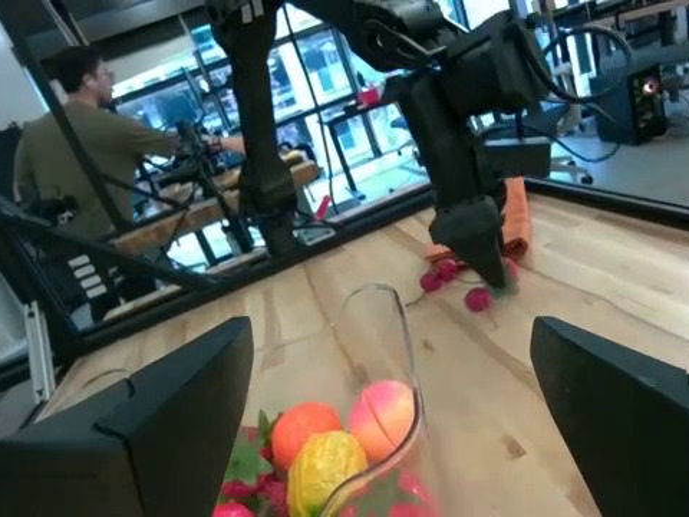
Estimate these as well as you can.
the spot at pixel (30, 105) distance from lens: 352 cm
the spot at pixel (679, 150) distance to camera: 287 cm
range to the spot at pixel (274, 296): 68 cm
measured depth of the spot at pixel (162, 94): 355 cm
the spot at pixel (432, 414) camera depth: 35 cm
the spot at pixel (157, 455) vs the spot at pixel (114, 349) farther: the spot at pixel (114, 349)
